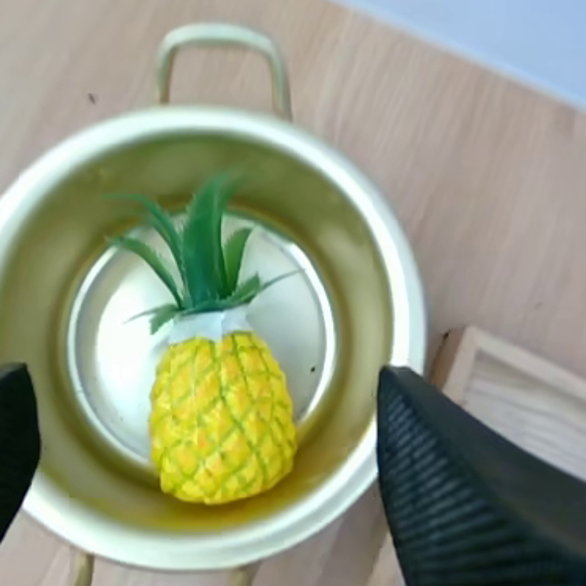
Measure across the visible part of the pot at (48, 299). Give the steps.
Physical size ≈ 17.7 cm
Opposite edges: (54, 147), (324, 526)
Size in pixels = √((324 − 54)² + (526 − 147)²) = 465 px
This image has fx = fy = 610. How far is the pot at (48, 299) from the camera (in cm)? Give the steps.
Distance = focal length × physical size ÷ size in pixels = 610 × 17.7 ÷ 465 = 23.2 cm
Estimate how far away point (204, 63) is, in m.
0.355
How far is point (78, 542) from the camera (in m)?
0.198
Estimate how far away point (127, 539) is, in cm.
20.0
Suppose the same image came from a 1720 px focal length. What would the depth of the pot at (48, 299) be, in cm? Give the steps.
Distance = focal length × physical size ÷ size in pixels = 1720 × 17.7 ÷ 465 = 65.5 cm
